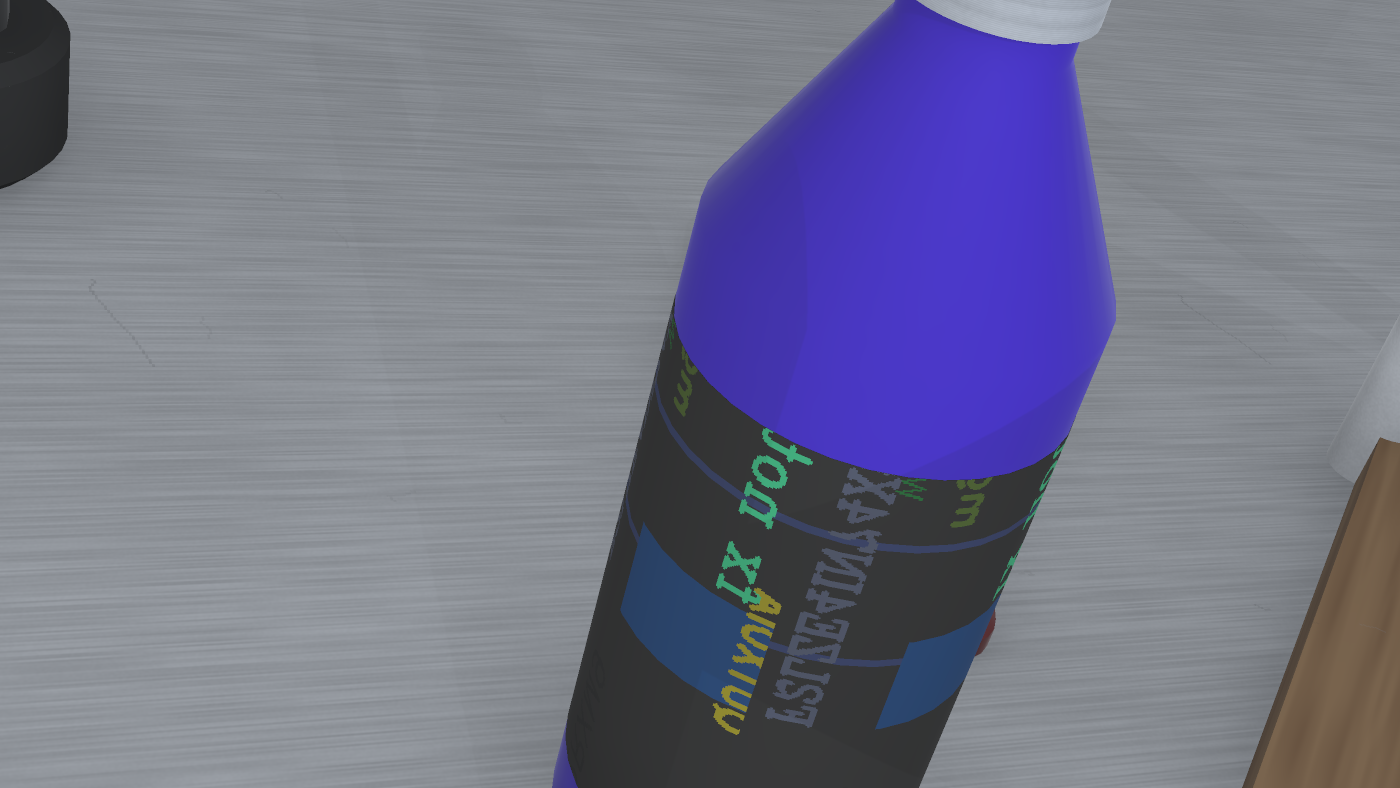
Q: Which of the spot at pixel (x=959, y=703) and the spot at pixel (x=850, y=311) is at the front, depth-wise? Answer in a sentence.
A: The spot at pixel (x=850, y=311) is in front.
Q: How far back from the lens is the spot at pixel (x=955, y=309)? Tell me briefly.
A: About 25.1 cm.
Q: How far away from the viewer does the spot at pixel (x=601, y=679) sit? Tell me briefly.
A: Looks like 31.3 cm.
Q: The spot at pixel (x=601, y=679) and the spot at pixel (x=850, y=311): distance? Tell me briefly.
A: About 9.3 cm.
